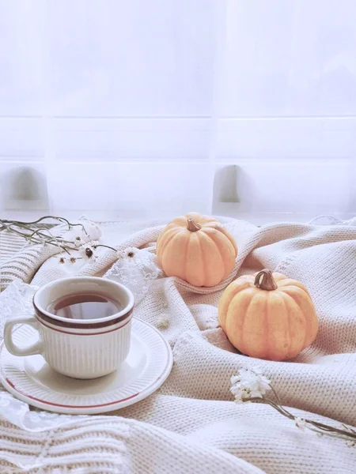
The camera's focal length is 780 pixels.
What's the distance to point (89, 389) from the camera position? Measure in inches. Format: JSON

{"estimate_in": 25.3}

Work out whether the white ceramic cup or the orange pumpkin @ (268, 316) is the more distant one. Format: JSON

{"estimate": "orange pumpkin"}

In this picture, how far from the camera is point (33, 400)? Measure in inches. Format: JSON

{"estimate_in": 24.4}

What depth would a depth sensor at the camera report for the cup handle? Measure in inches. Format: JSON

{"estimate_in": 25.3}

